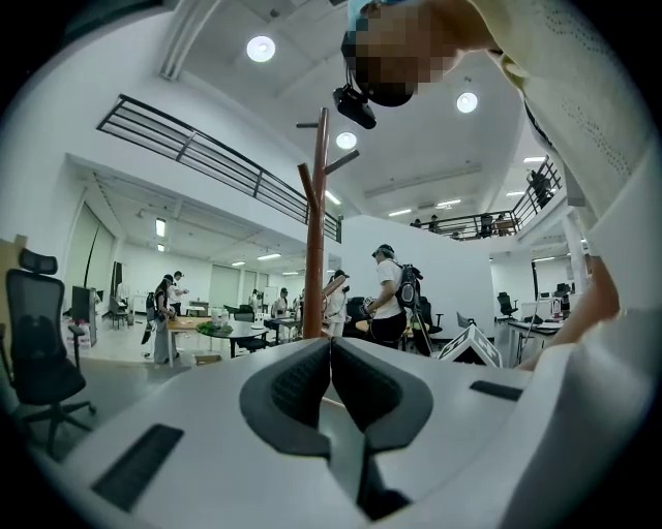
Distance (the stand located at (316, 227), the point at (234, 173)) ... 3.45 metres
the point at (475, 279) z distance from camera ... 2.95 metres
nearer of the stand located at (316, 227) and the point at (329, 223) ... the stand located at (316, 227)
viewer distance to the point at (234, 173) ... 2.58 metres
extra camera distance the point at (251, 151) compared to the point at (209, 184) ... 0.86 metres
the point at (350, 256) camera distance ... 5.07 metres
the point at (451, 328) depth ... 2.99 metres
dist the point at (329, 223) to the point at (350, 256) ... 1.38 metres
